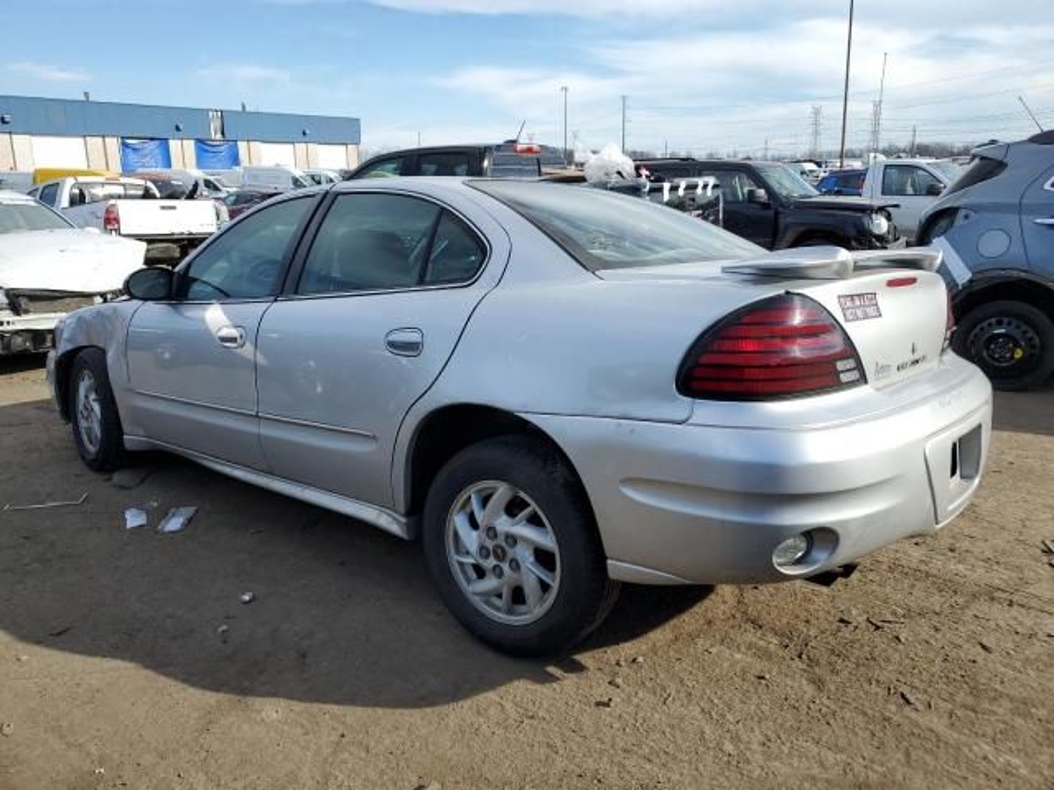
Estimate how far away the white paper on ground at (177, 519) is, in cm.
421.5
